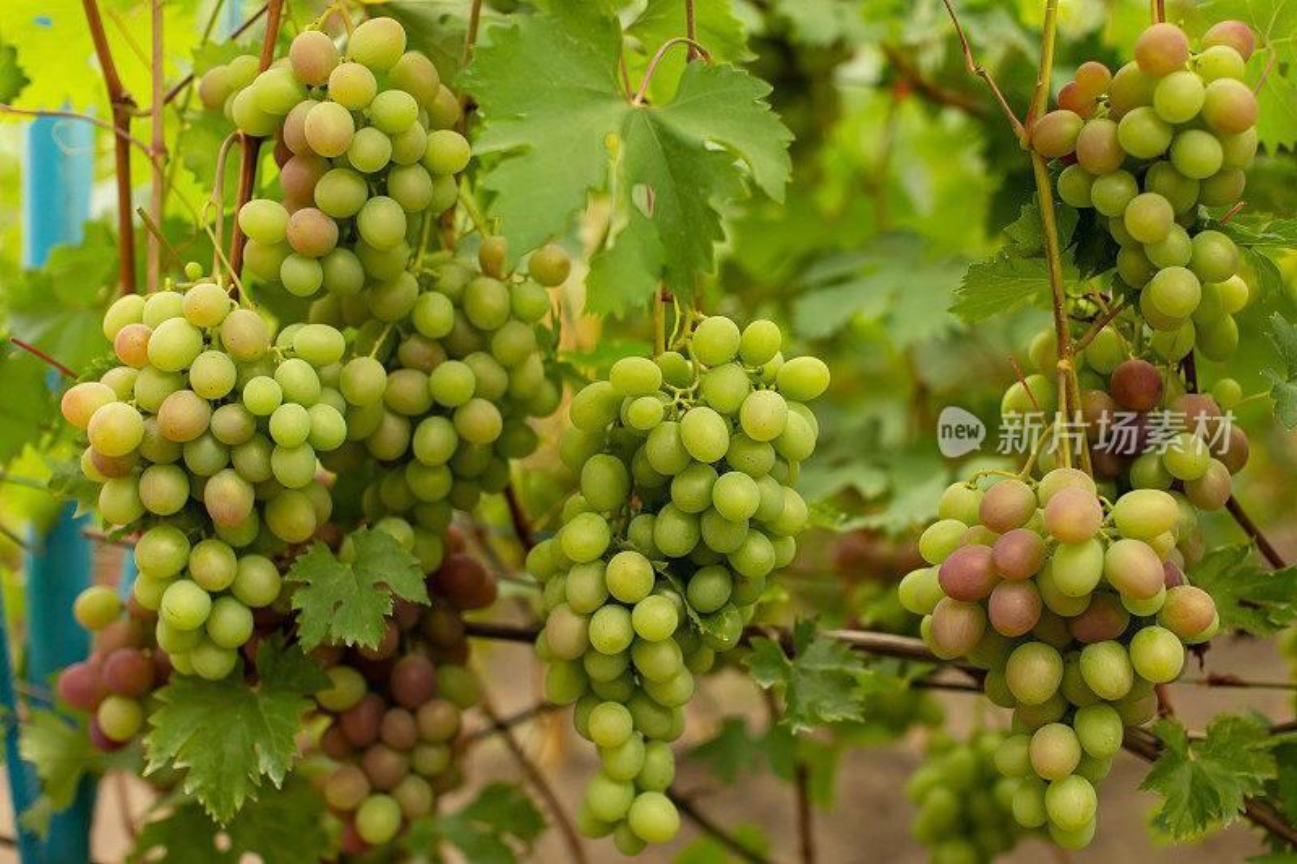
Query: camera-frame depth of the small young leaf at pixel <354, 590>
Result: 708 millimeters
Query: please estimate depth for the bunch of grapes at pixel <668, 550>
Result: 668 millimeters
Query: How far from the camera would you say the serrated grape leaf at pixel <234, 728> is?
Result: 721 millimeters
